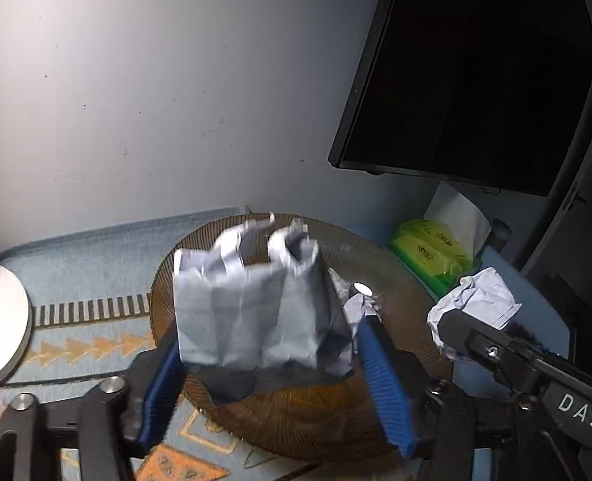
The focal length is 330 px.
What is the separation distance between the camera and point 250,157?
38.0 cm

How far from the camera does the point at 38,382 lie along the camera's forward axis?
0.191m

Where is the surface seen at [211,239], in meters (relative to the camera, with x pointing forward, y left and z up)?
(0.316, 0.084, 0.000)

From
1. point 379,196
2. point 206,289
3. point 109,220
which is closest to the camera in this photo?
point 206,289

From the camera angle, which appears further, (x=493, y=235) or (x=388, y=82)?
(x=493, y=235)

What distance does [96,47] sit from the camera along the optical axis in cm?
21.5

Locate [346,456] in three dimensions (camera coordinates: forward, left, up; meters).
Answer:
(0.180, -0.035, -0.142)

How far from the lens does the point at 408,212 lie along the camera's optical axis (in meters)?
0.634

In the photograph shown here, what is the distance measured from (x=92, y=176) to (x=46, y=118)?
0.083 m

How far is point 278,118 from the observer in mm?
366

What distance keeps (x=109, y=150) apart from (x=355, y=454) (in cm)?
34.3

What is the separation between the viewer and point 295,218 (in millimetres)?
374

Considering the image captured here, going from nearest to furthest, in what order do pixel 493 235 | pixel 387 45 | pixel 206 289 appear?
1. pixel 206 289
2. pixel 387 45
3. pixel 493 235

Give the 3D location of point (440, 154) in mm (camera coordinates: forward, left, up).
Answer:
(377, -185, 107)

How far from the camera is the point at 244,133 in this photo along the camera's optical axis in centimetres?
35.7

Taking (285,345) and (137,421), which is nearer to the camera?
(137,421)

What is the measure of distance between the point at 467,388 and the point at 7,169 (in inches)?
22.57

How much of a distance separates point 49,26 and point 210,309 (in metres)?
0.292

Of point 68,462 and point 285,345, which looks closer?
point 285,345

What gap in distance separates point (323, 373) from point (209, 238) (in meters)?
0.244

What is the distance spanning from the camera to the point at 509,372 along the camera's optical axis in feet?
0.368

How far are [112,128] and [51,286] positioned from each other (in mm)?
179

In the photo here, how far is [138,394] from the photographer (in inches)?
2.71
